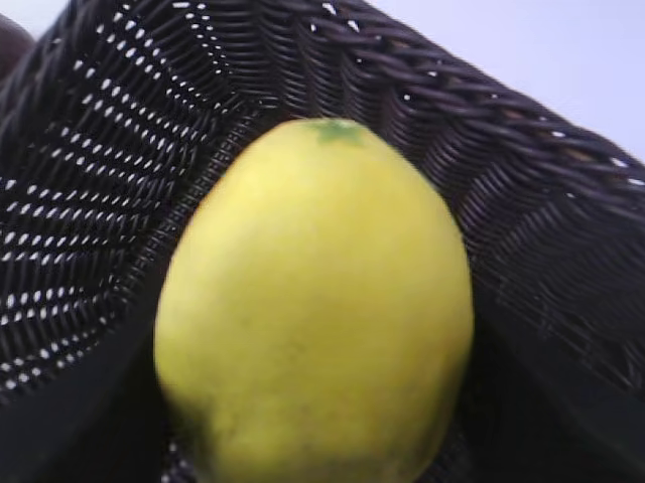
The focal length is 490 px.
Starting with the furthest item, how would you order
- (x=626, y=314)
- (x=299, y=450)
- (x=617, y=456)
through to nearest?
(x=626, y=314) > (x=299, y=450) > (x=617, y=456)

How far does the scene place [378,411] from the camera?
0.08 m

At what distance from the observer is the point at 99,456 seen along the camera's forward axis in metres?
0.07

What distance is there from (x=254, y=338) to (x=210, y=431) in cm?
2.0

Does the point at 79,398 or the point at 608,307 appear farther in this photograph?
the point at 608,307

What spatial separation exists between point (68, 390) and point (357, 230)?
0.05m

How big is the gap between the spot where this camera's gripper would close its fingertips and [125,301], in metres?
0.15

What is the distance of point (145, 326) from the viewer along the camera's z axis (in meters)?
0.10

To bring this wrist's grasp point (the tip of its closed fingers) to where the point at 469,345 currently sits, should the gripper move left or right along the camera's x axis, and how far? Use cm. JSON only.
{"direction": "right", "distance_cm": 2.9}

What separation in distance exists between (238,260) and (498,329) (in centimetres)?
5.2

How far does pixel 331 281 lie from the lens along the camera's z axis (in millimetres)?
74

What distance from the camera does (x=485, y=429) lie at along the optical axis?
0.316 ft

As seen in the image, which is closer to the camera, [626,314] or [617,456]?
[617,456]

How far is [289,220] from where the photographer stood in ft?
0.25

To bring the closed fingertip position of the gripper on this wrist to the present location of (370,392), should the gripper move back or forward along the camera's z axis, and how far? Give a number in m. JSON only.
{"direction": "back", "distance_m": 0.043}

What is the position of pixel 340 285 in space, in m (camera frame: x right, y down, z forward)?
(0.002, 0.009, 0.074)

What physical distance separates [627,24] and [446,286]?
0.19 meters

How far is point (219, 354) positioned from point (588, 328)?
151 millimetres

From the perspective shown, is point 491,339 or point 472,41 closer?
point 491,339

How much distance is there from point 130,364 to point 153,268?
0.16m

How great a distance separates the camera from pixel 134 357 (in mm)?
86

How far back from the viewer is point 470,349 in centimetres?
9.6

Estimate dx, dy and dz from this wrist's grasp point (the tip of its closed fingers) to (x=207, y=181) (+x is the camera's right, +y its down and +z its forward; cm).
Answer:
(-5.5, -4.5, 11.5)

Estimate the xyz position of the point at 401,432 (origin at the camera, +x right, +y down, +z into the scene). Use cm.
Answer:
(1.3, 3.5, 8.3)

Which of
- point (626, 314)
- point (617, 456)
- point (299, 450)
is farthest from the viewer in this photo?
point (626, 314)

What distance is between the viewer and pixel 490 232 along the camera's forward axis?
0.615 feet

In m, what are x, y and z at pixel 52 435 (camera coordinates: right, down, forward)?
(-0.035, 0.028, 0.065)
